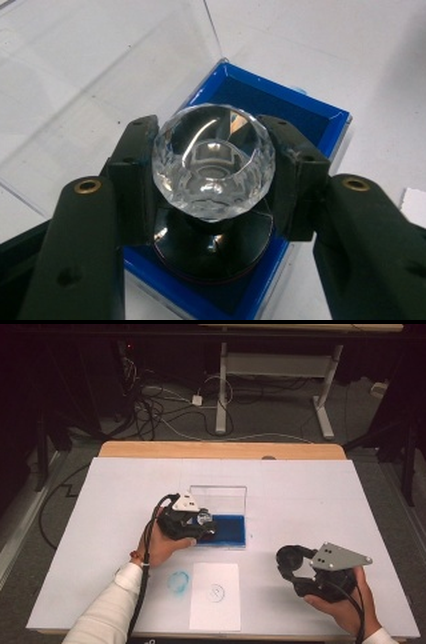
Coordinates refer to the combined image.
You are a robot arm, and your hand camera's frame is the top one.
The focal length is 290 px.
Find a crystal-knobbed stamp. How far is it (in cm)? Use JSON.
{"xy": [213, 162], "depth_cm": 8.9}
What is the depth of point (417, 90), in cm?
19.2
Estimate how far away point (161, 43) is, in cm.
22.1
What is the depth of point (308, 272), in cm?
13.5
